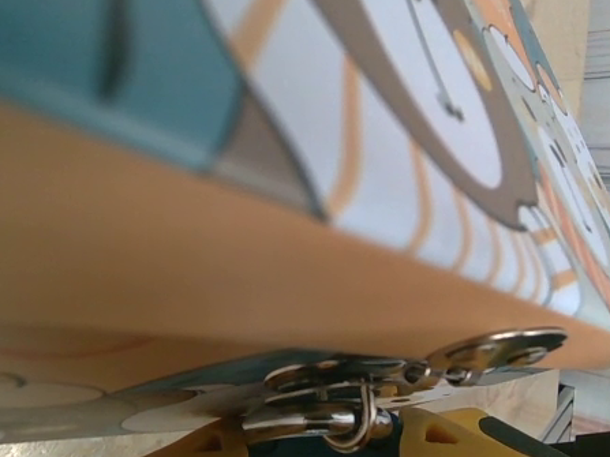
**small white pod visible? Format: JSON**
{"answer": false}

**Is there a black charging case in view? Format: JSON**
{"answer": false}

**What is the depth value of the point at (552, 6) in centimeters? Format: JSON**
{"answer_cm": 41.4}

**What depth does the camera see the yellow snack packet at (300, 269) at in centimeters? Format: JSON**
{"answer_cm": null}

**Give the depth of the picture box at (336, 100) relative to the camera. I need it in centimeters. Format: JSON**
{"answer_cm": 4.0}

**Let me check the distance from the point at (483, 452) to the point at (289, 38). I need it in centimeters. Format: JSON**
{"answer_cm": 6.3}

